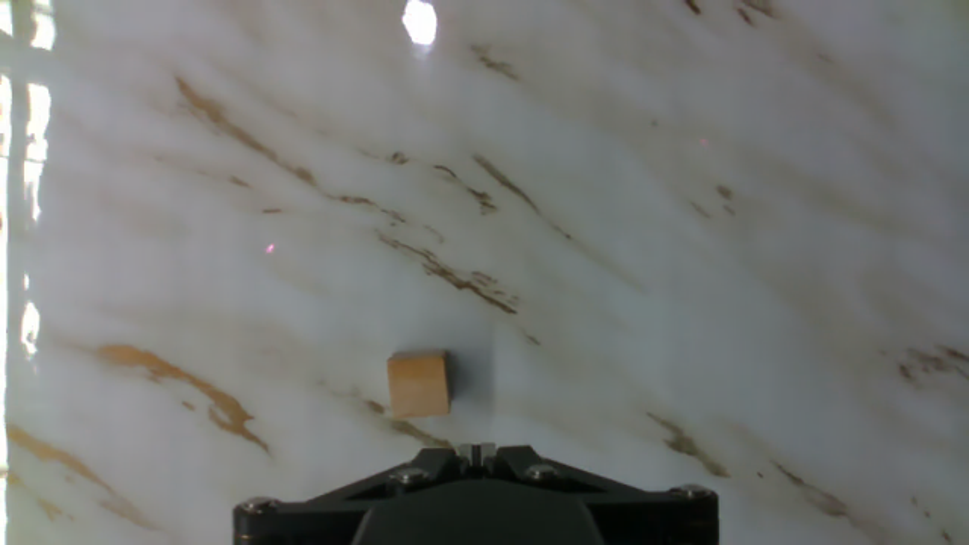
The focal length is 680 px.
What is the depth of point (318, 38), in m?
0.38
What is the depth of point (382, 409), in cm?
37.7
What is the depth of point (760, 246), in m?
0.38
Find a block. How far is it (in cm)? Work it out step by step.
Pixel: (415, 368)
Edges: (416, 353), (421, 415)
Size in pixels = √((421 - 416)² + (415 - 353)²) = 62 px
Physical size ≈ 3.1 cm
Depth = focal length · physical size / size in pixels = 680 · 3.1 / 62 = 34.0 cm
